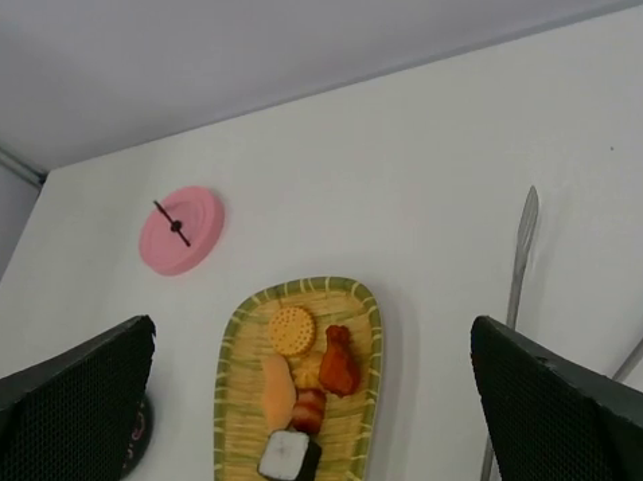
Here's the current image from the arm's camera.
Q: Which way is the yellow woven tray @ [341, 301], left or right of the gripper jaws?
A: The yellow woven tray @ [341, 301]? right.
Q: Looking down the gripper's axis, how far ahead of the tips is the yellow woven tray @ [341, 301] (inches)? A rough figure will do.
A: About 8 inches.
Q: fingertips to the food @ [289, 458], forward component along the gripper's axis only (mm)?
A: 62 millimeters more.
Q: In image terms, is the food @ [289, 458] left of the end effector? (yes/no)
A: Yes.
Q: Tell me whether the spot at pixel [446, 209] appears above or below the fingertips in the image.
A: The spot at pixel [446, 209] appears above the fingertips in the image.
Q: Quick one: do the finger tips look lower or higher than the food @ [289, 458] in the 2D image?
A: In the 2D image, the finger tips appear higher than the food @ [289, 458].
